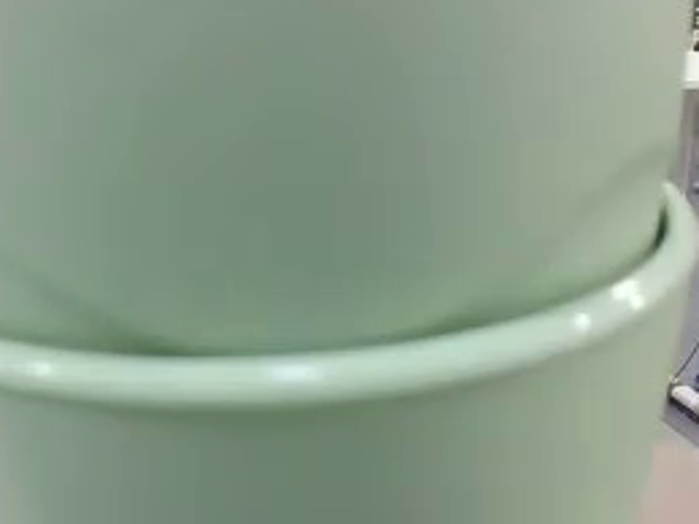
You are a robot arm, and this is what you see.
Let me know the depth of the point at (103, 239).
5.5 cm.
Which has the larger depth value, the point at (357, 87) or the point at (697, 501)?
The point at (697, 501).
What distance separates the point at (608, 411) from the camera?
6.7 cm.
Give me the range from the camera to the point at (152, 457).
5.8 cm.
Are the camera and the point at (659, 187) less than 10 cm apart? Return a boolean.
True
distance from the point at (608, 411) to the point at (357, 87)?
3.0 cm.
